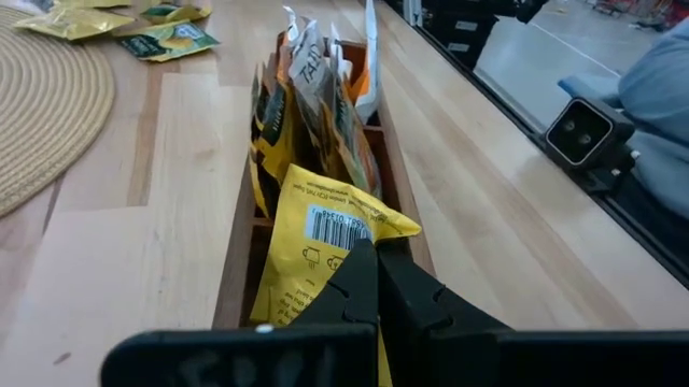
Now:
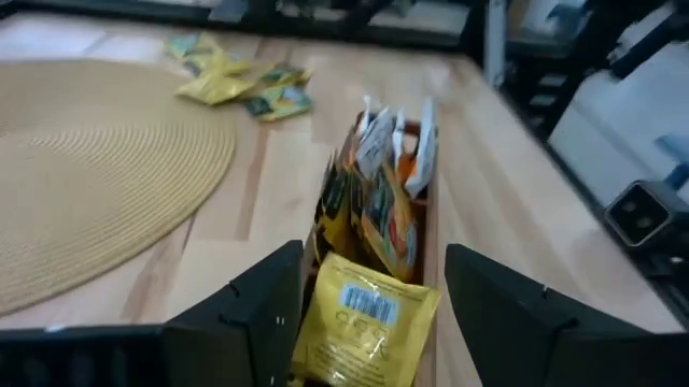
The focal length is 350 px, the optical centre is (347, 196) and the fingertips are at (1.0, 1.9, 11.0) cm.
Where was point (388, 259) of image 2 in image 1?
[360, 184]
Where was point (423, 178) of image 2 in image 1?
[376, 97]
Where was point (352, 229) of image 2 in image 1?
[303, 155]
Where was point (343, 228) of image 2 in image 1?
[288, 157]
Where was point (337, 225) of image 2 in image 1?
[279, 153]
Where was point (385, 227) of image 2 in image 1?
[353, 143]
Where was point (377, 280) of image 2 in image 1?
[352, 196]
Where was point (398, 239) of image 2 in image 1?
[365, 163]
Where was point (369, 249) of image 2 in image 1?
[337, 171]
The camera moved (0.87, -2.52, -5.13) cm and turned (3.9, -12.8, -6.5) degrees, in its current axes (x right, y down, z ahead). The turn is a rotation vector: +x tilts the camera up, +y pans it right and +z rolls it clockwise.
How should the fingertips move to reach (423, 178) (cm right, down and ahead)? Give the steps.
Match in image 1: (376, 97)
Lens distortion: small
With the camera's turn undone = (376, 97) rotated by (-3.9, 12.8, 6.5) degrees = (467, 127)
Shift in y = 127 - 178 = -51 px
Pixels from centre = 127 - 196 = -69 px
Depth = (focal length * move down - pixels from centre * move ahead) / shift = (350 * (-2.52) - (-69) * (-5.13)) / (-51) = (-882 - 353.97) / (-51) = -1235.97 / (-51) = 24.2 cm
Right of the camera = (x - centre x) * depth / focal length = (423 - 347) * 24.2 / 350 = 5.3 cm
Down from the camera = (y - centre y) * depth / focal length = (178 - 196) * 24.2 / 350 = -1.2 cm
From the fingertips = (right, down, depth) - fingertips = (5.3, -1.2, 24.2) - (1.0, 1.9, 11.0) = (4.3, -3.1, 13.2) cm
Would the fingertips close on that exact spot? no
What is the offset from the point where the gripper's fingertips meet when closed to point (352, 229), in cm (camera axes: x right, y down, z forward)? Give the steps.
Match in image 1: (303, 155)
Lens distortion: small
With the camera's turn undone = (303, 155) rotated by (-3.9, 12.8, 6.5) degrees = (385, 179)
Shift in y = 179 - 229 = -50 px
Pixels from centre = 179 - 196 = -17 px
Depth = (focal length * move down - pixels from centre * move ahead) / shift = (350 * (-2.52) - (-17) * (-5.13)) / (-50) = (-882 - 87.21) / (-50) = -969.21 / (-50) = 19.4 cm
Right of the camera = (x - centre x) * depth / focal length = (352 - 347) * 19.4 / 350 = 0.3 cm
Down from the camera = (y - centre y) * depth / focal length = (229 - 196) * 19.4 / 350 = 1.8 cm
From the fingertips = (right, down, depth) - fingertips = (0.3, 1.8, 19.4) - (1.0, 1.9, 11.0) = (-0.7, -0.1, 8.4) cm
Would the fingertips close on that exact spot? no
